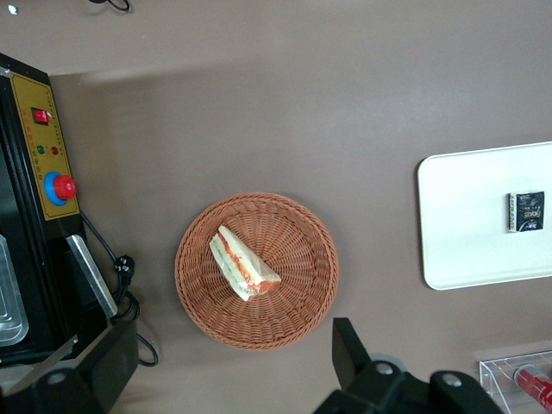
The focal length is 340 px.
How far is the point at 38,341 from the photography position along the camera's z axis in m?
0.514

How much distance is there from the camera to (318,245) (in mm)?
609

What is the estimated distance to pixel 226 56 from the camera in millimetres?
599

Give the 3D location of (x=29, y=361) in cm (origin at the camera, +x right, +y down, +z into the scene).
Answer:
(-38.9, 23.5, 52.1)

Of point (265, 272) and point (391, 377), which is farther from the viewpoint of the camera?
point (265, 272)

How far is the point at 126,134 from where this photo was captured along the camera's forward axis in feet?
2.011

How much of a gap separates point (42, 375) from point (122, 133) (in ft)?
1.936

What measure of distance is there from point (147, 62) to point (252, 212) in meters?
0.330

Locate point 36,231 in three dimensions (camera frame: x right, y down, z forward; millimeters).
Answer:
(-367, 30, 504)

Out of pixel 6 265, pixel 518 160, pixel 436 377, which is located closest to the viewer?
pixel 436 377

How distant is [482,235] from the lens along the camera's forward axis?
25.72 inches

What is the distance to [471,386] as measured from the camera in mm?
95

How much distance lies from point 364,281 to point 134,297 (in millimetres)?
451

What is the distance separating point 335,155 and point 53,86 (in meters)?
0.528

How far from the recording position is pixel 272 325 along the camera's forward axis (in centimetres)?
64.0

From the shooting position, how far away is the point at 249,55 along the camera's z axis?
600 mm

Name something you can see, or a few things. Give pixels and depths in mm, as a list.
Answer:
- sandwich [243, 263]: 546 mm

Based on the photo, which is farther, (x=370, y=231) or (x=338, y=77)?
(x=370, y=231)
